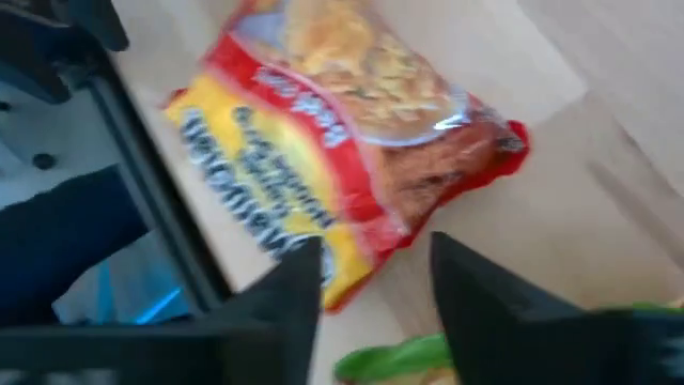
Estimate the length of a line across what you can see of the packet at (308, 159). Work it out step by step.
Actual size ≈ 9.2 cm
Endpoints: (246, 225), (412, 51)
Size in the image = sqrt((412 - 246)^2 + (225 - 51)^2) = 240 px
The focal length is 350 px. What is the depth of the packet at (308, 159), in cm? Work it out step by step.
Distance = focal length * actual size / size in the image = 350 * 9.2 / 240 = 13.4 cm
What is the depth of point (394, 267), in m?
0.151
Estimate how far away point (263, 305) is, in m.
0.063
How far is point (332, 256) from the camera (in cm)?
12.8
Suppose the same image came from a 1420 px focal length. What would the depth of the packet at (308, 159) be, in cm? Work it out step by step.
Distance = focal length * actual size / size in the image = 1420 * 9.2 / 240 = 54.4 cm
